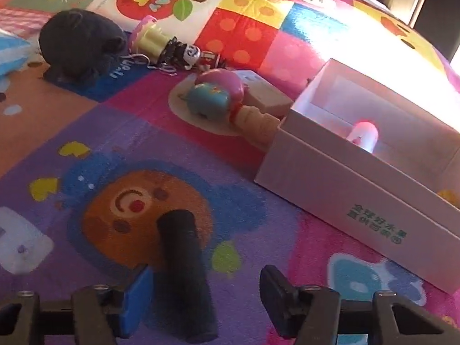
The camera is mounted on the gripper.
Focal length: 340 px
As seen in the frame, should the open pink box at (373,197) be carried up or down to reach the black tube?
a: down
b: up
a: down
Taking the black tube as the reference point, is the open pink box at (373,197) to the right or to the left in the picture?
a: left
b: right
b: right
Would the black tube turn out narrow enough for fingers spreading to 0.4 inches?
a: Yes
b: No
b: No
